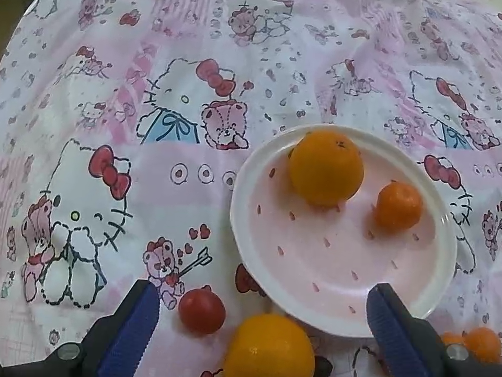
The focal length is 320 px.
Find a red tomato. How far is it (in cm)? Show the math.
Position in the image: (201, 311)
Opposite edges: (179, 318), (224, 305)
Span in the image = sqrt((224 - 179)^2 + (318 - 305)^2) = 47 px
Physical span: about 3.1 cm
Distance = focal length * physical span / span in the image = 320 * 3.1 / 47 = 21.1 cm
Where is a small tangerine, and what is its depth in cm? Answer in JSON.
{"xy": [399, 206], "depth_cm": 25.6}
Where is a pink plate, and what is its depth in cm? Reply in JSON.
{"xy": [384, 261], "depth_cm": 26.2}
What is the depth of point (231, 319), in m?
0.22
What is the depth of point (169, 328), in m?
0.20
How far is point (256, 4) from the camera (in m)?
0.40
